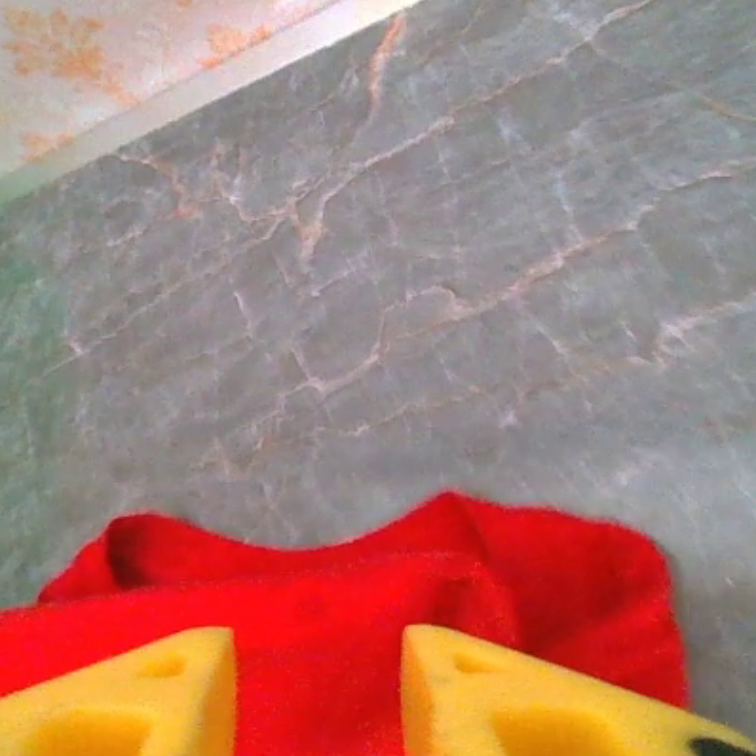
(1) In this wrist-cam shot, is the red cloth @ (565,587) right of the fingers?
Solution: Yep.
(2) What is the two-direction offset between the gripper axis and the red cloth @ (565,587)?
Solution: It's 6.8cm right and 6.9cm down.
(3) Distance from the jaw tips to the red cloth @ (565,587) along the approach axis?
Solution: It's 9.1cm.
